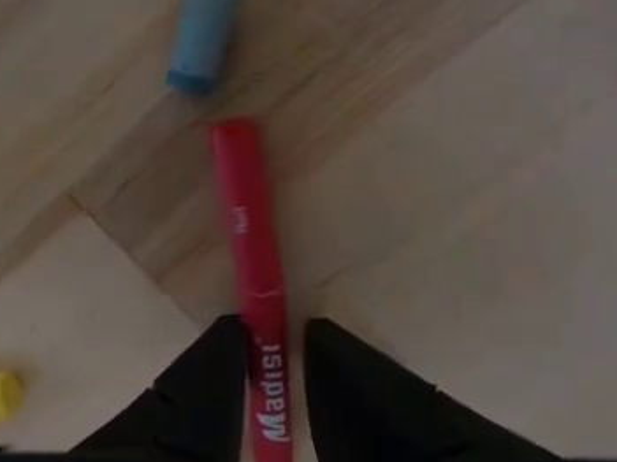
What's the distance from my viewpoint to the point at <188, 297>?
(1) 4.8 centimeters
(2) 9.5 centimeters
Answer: (2) 9.5 centimeters
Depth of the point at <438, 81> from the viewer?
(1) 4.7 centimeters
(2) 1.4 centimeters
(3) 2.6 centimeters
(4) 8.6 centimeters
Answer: (4) 8.6 centimeters
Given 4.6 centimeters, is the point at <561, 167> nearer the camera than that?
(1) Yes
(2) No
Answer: (2) No
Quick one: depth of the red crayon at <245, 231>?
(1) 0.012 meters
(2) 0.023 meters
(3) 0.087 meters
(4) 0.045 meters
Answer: (3) 0.087 meters
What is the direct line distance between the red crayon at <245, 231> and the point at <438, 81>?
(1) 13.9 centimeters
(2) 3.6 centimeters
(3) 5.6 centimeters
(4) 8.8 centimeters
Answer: (2) 3.6 centimeters
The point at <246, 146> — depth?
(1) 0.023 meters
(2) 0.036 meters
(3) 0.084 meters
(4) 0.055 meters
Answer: (3) 0.084 meters
